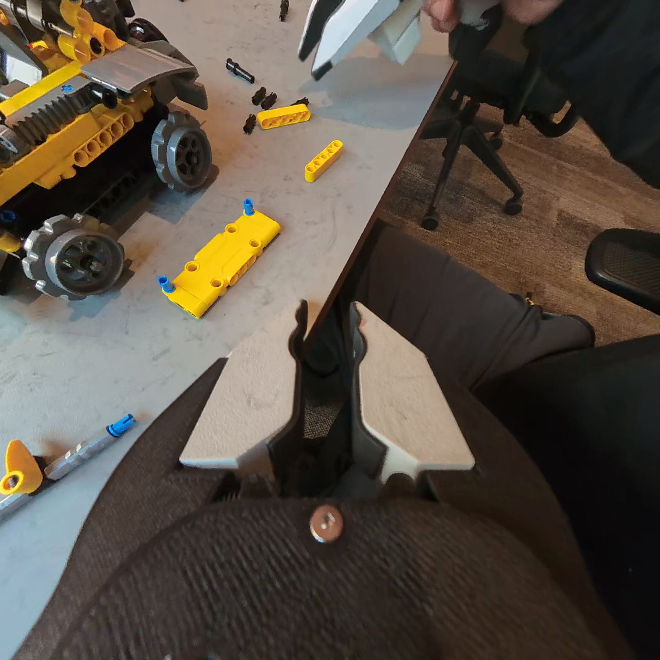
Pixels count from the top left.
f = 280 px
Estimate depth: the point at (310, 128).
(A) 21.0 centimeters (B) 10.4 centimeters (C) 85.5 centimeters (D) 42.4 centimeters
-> A
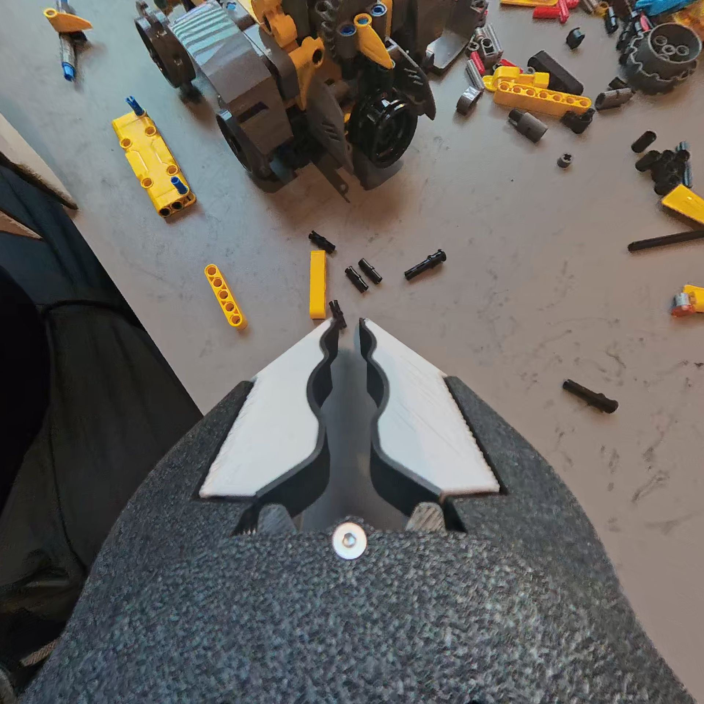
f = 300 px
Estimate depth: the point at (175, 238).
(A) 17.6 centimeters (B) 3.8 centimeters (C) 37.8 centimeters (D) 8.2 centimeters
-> A
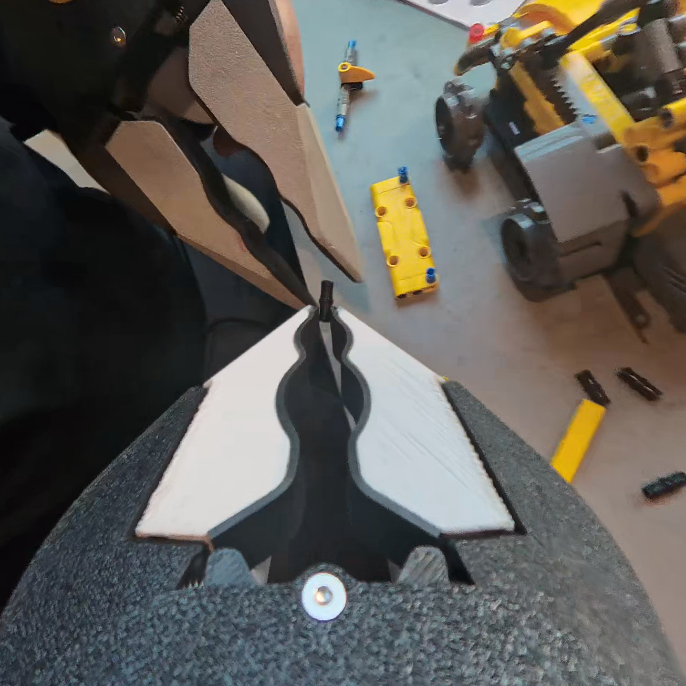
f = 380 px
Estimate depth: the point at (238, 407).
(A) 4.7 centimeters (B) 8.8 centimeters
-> B
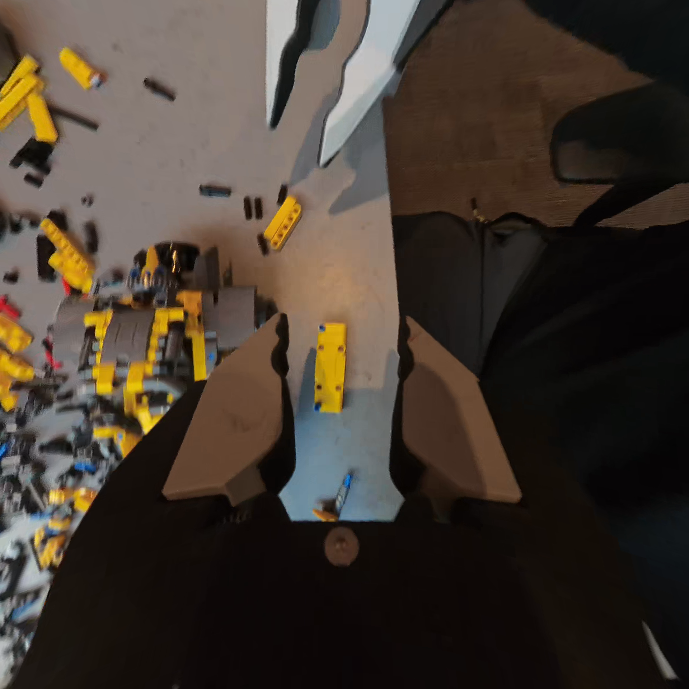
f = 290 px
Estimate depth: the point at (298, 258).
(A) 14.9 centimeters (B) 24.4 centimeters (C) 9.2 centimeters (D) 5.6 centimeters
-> B
